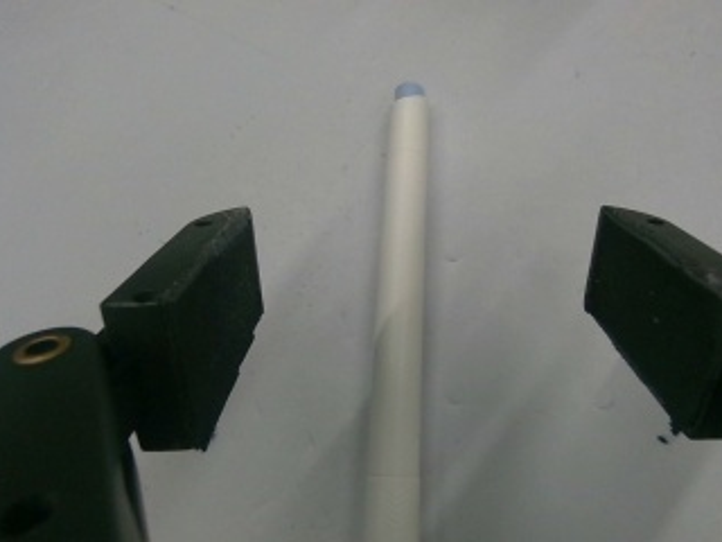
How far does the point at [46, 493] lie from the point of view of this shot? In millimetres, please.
52 mm
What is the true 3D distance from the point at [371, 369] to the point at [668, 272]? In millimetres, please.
80 mm
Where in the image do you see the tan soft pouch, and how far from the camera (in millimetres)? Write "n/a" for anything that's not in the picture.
n/a
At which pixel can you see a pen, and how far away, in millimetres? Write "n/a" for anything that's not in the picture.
[400, 306], 137 mm
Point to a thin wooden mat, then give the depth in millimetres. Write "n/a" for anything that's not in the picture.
n/a
